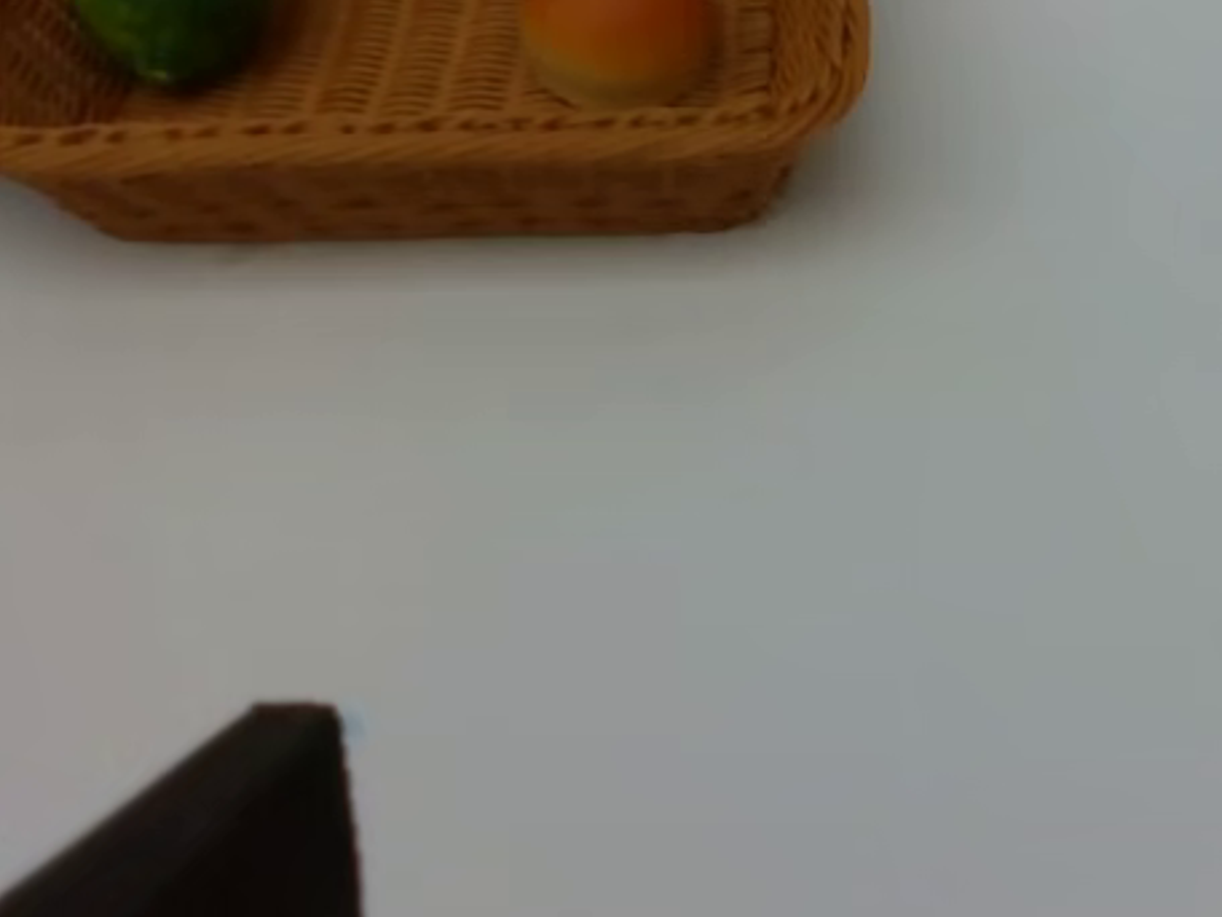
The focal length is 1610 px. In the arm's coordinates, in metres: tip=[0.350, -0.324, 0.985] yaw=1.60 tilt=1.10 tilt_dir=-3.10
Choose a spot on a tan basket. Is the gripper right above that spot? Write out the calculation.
Tan basket: pixel (400, 175)
Where the gripper would land: below the image
Gap right in the image ≈ -0.151 m
Gap up in the image ≈ 0.318 m
Image right, in the arm's axes = (cos(yaw), sin(yaw)) = (cos(1.60), sin(1.60)) = (-0.029, 1.000)
Image up, in the arm's axes = (-sin(yaw), cos(yaw)) = (-1.000, -0.029)
Move = gap right · image right + gap up · image up = -0.151 · (-0.029, 1.000) + 0.318 · (-1.000, -0.029) = (-0.314, -0.160) m
New position = tip + move = (0.350, -0.324) + (-0.314, -0.160) = (0.036, -0.484) m
Length of the move = √((-0.314)² + (-0.160)²) = 0.352 m
Lined up (within 0.02 m)? 0.352 ≥ 0.02, so no
